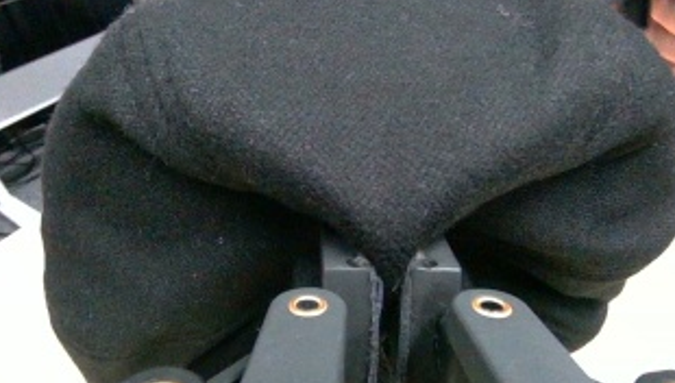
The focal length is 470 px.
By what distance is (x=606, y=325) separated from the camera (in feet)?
1.14

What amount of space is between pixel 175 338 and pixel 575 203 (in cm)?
8.6

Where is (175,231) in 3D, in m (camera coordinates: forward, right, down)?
(0.092, -0.032, 0.008)

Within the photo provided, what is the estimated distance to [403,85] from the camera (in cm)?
8.6

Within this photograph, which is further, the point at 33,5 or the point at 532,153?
the point at 33,5

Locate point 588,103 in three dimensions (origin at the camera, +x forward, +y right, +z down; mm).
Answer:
(82, 43, -15)

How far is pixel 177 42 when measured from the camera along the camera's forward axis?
0.08m

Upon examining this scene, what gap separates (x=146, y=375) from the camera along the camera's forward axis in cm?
5.9

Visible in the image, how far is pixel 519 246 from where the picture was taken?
97 millimetres

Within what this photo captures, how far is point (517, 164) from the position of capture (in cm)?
8.0

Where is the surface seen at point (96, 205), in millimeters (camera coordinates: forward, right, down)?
(91, -47, 3)

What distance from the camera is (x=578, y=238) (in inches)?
3.67

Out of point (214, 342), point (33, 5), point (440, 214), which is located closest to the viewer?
point (440, 214)

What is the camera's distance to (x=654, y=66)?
87mm

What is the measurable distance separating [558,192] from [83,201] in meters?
0.09

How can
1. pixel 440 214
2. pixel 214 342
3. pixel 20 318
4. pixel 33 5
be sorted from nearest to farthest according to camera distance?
pixel 440 214 → pixel 214 342 → pixel 20 318 → pixel 33 5

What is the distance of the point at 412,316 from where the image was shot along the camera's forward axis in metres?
0.08

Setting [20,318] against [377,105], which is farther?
[20,318]

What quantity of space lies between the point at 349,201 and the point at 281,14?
41mm

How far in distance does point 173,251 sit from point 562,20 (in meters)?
0.09

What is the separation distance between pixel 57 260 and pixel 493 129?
8.8 centimetres
